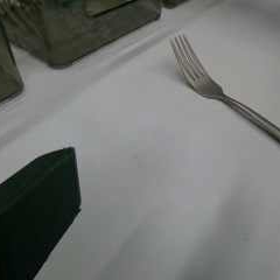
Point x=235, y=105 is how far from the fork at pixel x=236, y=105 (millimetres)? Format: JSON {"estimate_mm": 1}
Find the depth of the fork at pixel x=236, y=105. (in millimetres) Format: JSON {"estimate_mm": 195}
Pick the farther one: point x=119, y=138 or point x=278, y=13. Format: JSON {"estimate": "point x=278, y=13"}
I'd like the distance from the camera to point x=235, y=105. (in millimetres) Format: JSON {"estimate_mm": 195}
